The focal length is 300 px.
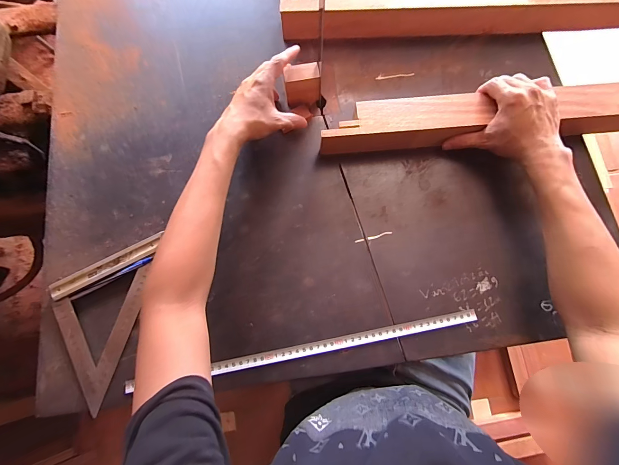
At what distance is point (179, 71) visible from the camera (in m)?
0.53

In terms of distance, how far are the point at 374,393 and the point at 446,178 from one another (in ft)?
1.10

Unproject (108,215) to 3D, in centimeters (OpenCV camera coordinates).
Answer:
(-31.5, -2.7, 46.9)

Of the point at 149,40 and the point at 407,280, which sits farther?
the point at 149,40

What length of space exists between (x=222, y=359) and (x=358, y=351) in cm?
18.9

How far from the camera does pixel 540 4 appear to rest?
49.3cm

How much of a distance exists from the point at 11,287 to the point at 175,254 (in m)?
1.25

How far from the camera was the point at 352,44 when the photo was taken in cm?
53.1

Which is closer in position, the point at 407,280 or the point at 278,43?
the point at 407,280

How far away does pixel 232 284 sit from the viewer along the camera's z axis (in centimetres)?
43.6

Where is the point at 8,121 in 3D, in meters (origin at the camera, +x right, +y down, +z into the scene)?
(-0.554, -0.205, 0.551)

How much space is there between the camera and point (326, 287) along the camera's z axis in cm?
44.0

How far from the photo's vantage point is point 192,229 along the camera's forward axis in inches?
13.69

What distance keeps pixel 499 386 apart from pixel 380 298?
43.22 inches

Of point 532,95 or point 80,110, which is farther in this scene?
point 80,110

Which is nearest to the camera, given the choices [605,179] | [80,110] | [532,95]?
[532,95]

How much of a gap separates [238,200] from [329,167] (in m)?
0.15

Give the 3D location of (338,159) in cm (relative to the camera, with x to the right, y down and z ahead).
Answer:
(4.6, -11.8, 48.4)

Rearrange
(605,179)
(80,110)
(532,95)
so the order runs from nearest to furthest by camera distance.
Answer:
(532,95) → (80,110) → (605,179)

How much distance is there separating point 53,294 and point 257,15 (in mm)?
575

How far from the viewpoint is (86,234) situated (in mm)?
459

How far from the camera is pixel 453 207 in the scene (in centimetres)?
46.8

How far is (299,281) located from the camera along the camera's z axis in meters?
0.44
